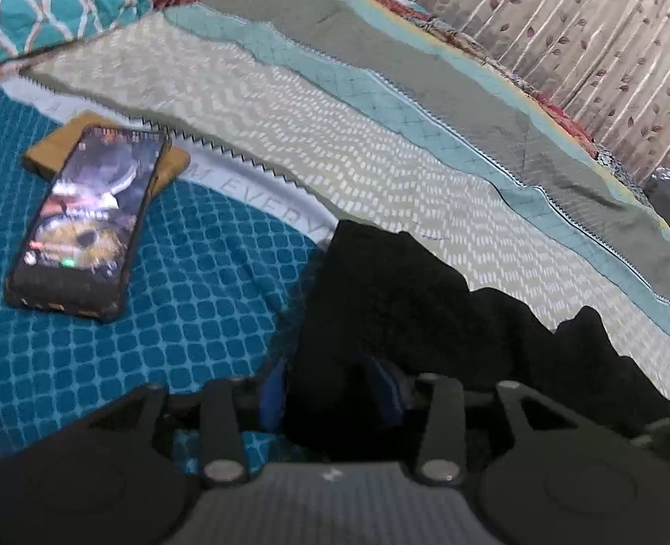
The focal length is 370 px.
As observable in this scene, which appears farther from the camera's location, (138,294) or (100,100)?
(100,100)

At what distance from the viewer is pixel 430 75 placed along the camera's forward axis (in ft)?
1.947

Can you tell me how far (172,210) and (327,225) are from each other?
0.376ft

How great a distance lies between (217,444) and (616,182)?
3.312 ft

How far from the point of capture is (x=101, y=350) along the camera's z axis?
5.89 inches

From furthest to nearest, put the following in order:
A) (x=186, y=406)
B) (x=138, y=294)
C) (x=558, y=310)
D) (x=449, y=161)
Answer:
(x=449, y=161), (x=558, y=310), (x=138, y=294), (x=186, y=406)

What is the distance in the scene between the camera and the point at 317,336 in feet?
0.544

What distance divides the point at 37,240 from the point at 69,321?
0.055 metres

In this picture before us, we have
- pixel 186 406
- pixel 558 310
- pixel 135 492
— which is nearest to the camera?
pixel 135 492

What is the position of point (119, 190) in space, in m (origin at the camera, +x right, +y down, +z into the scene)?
(-0.137, -0.052, 0.200)

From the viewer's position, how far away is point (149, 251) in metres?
0.198

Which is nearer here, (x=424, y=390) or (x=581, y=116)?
(x=424, y=390)

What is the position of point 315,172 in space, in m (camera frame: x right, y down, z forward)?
(-0.017, -0.090, 0.319)

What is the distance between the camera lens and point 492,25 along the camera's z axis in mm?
1009

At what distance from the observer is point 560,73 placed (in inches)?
40.61

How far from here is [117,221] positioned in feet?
0.615

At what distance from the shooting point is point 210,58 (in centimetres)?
42.2

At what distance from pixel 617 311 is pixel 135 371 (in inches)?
25.14

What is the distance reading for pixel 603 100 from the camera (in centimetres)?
101.5

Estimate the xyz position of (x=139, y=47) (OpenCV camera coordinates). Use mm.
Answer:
(-261, -302, 368)

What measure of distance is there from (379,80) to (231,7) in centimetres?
30.7

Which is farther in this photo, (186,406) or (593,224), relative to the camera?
(593,224)
